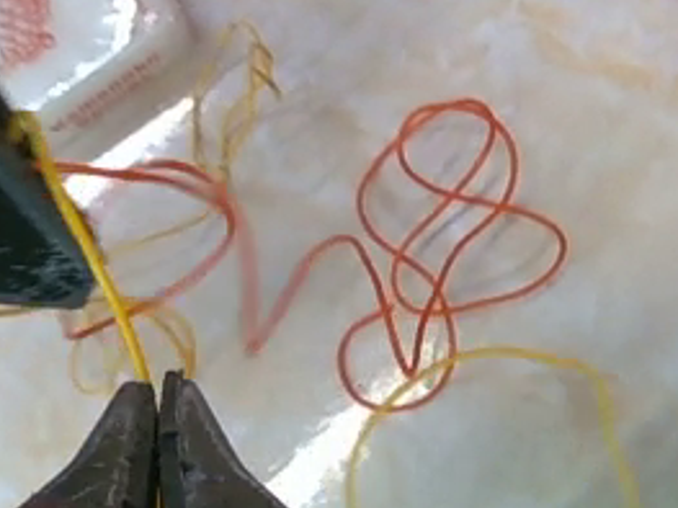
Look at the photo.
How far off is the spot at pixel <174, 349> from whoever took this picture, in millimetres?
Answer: 328 mm
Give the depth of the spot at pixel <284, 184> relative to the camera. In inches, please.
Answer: 13.1 in
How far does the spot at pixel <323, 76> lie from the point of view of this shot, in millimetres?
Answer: 337 mm
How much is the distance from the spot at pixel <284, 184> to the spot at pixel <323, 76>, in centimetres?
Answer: 3.8 cm
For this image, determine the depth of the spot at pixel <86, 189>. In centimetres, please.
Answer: 34.1 cm
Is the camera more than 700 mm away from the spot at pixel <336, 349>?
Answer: No
